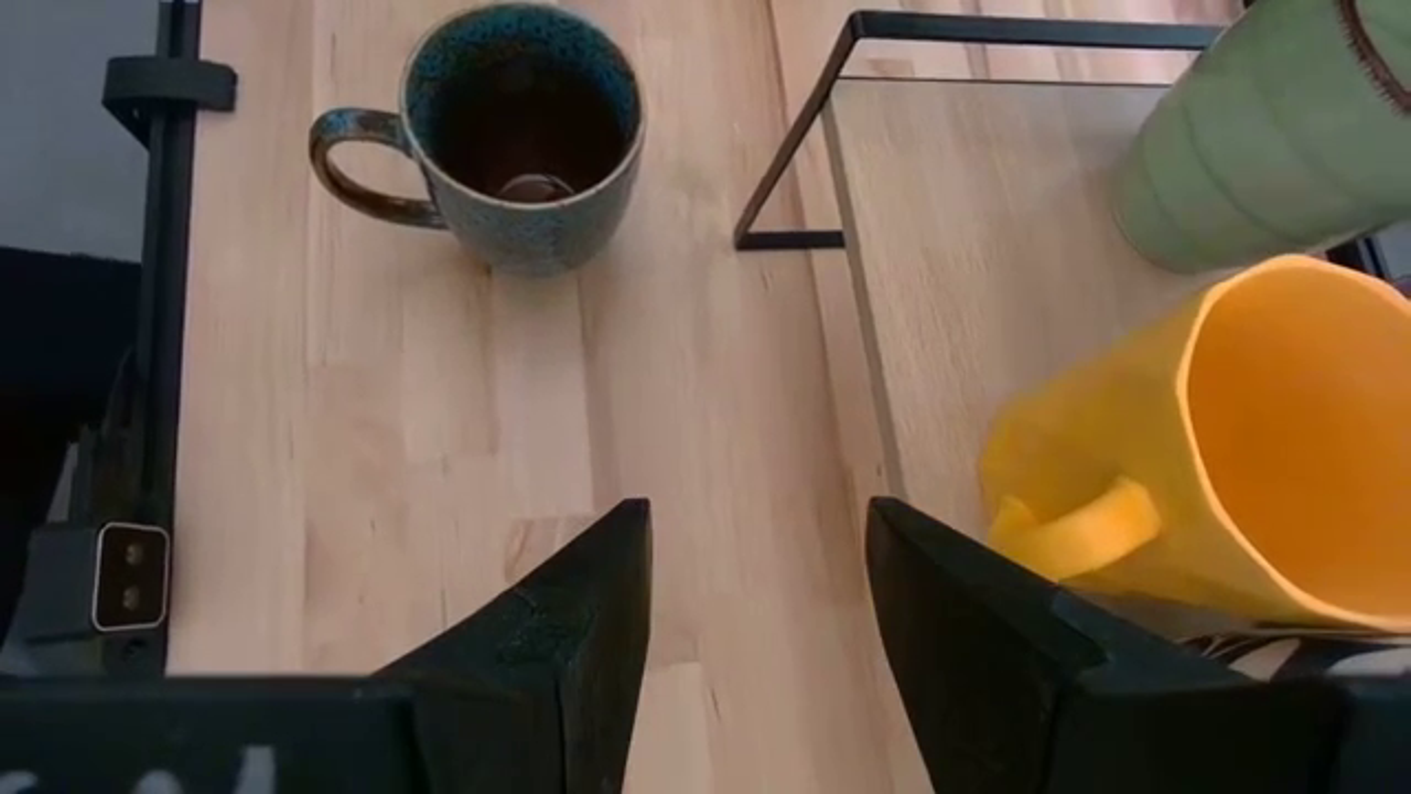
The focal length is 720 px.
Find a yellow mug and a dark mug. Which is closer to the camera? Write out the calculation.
Yellow mug: pixel (1198, 466), depth ≈ 15.6 cm
Dark mug: pixel (516, 129), depth ≈ 36.0 cm
Depths: 15.6 < 36.0
Closer: yellow mug
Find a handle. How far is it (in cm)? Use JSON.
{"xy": [349, 122], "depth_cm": 29.0}
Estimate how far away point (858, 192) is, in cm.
27.2
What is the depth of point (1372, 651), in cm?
15.9
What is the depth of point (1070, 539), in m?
0.168
